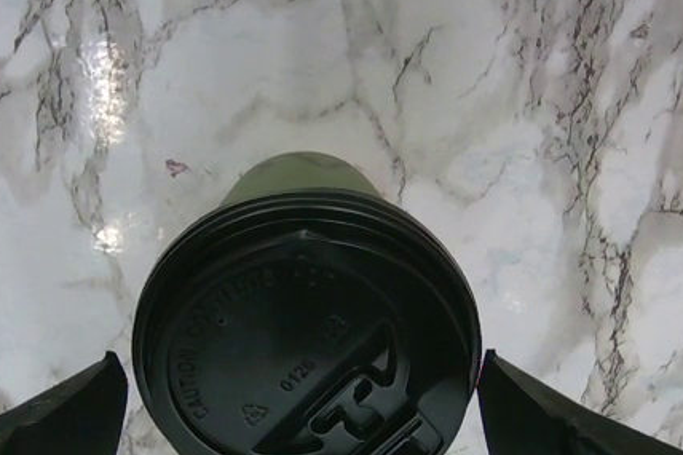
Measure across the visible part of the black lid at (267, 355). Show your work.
Actual size ≈ 8.5 cm
Edge pixels: (134, 364), (480, 343)
Apparent size = sqrt((480 - 134)^2 + (364 - 343)^2) = 347 px
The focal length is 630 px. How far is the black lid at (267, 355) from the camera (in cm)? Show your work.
Depth = focal length * actual size / apparent size = 630 * 8.5 / 347 = 15.4 cm
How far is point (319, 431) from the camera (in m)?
0.159
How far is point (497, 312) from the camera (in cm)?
28.2
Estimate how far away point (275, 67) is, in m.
0.233
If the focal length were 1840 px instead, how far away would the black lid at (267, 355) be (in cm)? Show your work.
Depth = focal length * actual size / apparent size = 1840 * 8.5 / 347 = 45.1 cm
